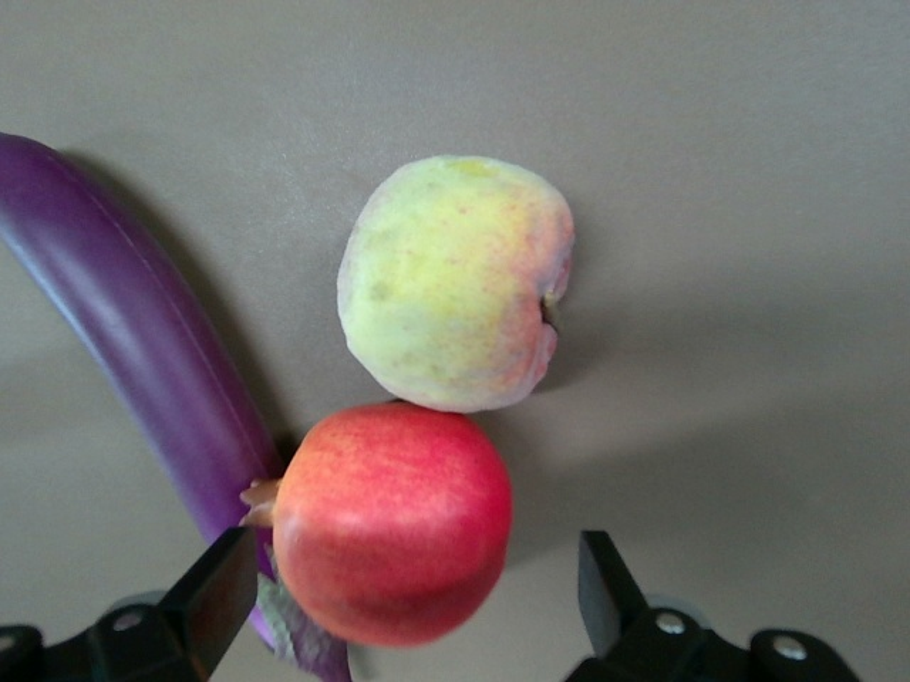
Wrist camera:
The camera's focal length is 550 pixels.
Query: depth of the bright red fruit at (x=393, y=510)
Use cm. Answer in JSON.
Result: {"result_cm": 15.0}
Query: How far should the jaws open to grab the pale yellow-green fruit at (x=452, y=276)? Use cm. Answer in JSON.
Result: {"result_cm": 5.7}
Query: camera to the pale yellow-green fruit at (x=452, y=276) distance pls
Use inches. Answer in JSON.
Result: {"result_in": 5.2}
